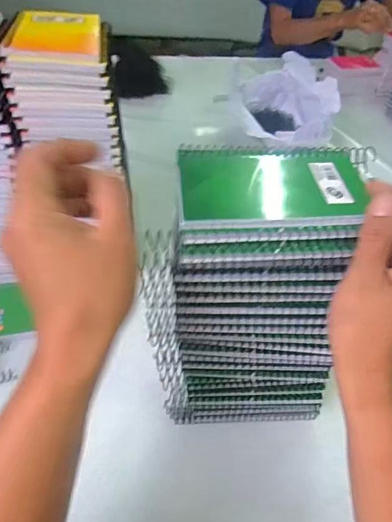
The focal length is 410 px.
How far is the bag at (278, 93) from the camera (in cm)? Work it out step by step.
Opposite edges: (230, 99), (340, 99)
Real size ≈ 22.9 cm
Size in the image = 340 - 230 = 110 px
Depth = focal length · real size / size in the image = 410 · 22.9 / 110 = 85.4 cm
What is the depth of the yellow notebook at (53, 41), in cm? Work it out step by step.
Opposite edges: (2, 38), (108, 43)
Real size ≈ 10.2 cm
Size in the image = √((108 - 2)² + (43 - 38)²) = 106 px
Depth = focal length · real size / size in the image = 410 · 10.2 / 106 = 39.5 cm
